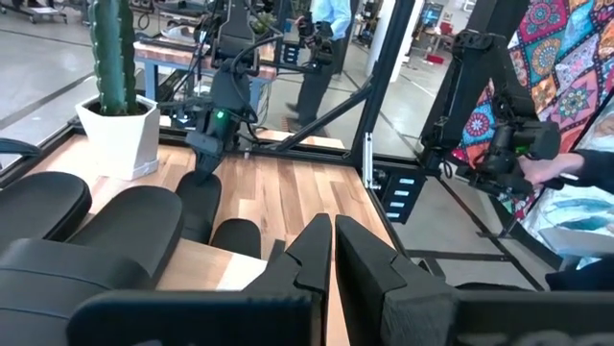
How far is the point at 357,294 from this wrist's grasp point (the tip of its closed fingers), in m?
0.037

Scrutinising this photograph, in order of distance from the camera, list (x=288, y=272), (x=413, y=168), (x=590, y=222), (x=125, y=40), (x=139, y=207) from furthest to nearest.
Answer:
(x=590, y=222), (x=413, y=168), (x=125, y=40), (x=139, y=207), (x=288, y=272)

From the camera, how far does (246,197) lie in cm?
66.5

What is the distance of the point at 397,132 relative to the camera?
3.280m

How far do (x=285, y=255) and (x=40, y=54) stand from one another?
4.726 metres

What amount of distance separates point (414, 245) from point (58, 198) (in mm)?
1982

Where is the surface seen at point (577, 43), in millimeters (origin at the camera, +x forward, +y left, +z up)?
(1964, -1711, 840)

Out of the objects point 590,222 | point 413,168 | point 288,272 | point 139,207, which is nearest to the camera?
point 288,272

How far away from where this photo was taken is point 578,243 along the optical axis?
0.604 m

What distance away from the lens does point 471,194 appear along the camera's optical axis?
2.740m

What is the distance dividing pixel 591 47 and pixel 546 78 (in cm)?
32.2

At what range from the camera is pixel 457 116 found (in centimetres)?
80.4

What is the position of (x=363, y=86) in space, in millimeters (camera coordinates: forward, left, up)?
(784, -136, 223)

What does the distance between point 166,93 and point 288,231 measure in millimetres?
1807

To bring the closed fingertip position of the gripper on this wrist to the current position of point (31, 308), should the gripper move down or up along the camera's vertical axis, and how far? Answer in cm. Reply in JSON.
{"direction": "down", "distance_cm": 6.1}

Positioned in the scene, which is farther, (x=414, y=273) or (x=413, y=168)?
(x=413, y=168)

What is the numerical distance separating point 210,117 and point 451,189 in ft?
8.659

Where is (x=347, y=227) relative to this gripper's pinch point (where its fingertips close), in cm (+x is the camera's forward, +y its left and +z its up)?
(-1.8, -0.1, 0.4)

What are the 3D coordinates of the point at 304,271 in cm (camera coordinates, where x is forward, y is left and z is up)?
(6.4, 0.1, -2.0)

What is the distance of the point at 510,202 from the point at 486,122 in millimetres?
761

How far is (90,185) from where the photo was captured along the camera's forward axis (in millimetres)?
593

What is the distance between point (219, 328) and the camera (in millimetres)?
35

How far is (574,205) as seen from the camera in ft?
5.993

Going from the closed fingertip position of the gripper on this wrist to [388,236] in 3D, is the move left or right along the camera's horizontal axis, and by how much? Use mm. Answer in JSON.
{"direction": "right", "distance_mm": 155}

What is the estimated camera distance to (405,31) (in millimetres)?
715

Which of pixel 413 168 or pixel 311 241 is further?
pixel 413 168
